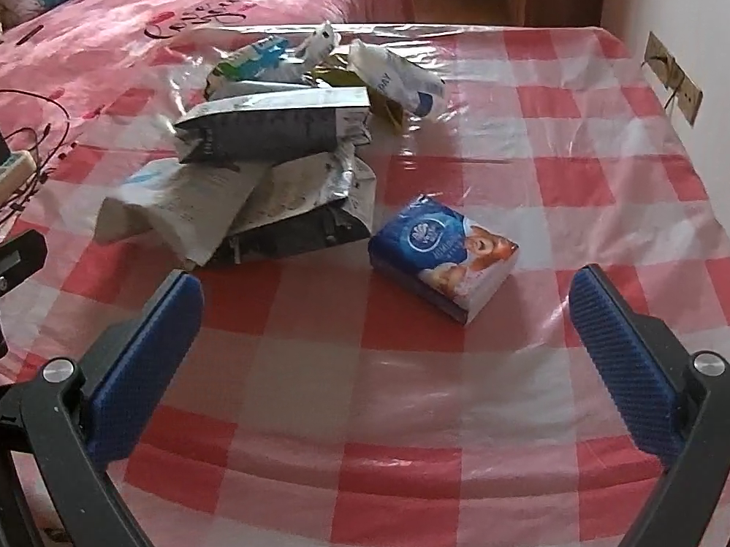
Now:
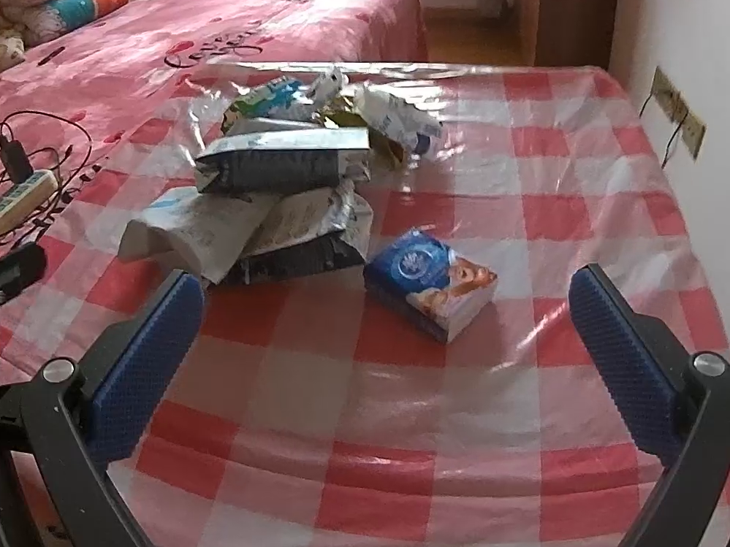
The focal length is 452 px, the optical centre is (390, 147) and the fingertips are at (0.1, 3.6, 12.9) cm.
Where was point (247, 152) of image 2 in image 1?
[232, 115]
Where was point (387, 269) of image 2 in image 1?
[395, 242]
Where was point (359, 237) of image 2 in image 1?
[363, 207]
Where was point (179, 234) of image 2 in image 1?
[158, 210]
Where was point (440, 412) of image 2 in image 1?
[461, 403]
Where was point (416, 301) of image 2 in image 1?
[431, 278]
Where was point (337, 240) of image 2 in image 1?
[338, 211]
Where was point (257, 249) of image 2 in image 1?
[247, 224]
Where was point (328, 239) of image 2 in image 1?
[328, 209]
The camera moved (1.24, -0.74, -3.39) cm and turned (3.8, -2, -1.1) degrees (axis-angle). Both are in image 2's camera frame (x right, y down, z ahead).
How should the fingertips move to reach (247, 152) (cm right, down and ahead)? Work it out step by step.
In image 1: (232, 115)
Lens distortion: too large to triangulate
Depth ≈ 30.8 cm
Right of the camera ≈ -10.1 cm
Down from the camera ≈ 0.4 cm
Offset = (right, down, depth) - fingertips = (-10.1, 0.4, 30.8) - (0.1, 3.6, 12.9) = (-10.2, -3.2, 17.9) cm
Between the fingers? no
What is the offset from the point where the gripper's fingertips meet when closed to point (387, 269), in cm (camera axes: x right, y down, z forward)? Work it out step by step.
In image 1: (395, 242)
Lens distortion: small
Without the rotation = (395, 242) rotated by (-3.8, 2, 1.1) degrees = (409, 274)
Parallax in x = 409 - 387 = 22 px
Pixels from centre = 409 - 390 = 19 px
Depth = (focal length · move right - pixels from centre · move ahead) / parallax = (452 · 1.24 - 19 · (-3.39)) / 22 = (560.48 - (-64.41)) / 22 = 624.89 / 22 = 28.4 cm
Right of the camera = (x - centre x) · depth / focal length = (387 - 390) · 28.4 / 452 = -0.2 cm
Down from the camera = (y - centre y) · depth / focal length = (269 - 147) · 28.4 / 452 = 7.7 cm
Offset = (right, down, depth) - fingertips = (-0.2, 7.7, 28.4) - (0.1, 3.6, 12.9) = (-0.3, 4.1, 15.5) cm
Between the fingers? no
